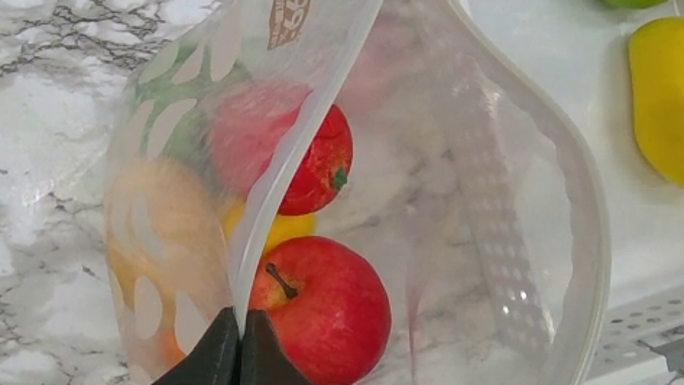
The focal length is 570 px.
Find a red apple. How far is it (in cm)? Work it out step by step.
Pixel: (321, 295)
Edges: (280, 243), (371, 369)
Size in pixels = √((371 - 280)² + (369 - 243)²) = 155 px
True size ≈ 7.5 cm
Depth = focal length × true size / size in pixels = 570 × 7.5 / 155 = 27.6 cm
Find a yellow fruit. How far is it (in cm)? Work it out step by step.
Pixel: (678, 54)
Edges: (678, 18), (678, 185)
Size in pixels = 185 - 18 = 167 px
True size ≈ 10.8 cm
Depth = focal length × true size / size in pixels = 570 × 10.8 / 167 = 36.9 cm
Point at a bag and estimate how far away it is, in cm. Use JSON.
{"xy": [470, 201], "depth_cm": 38.4}
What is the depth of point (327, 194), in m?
0.276
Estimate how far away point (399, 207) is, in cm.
38.9
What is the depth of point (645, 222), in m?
0.404
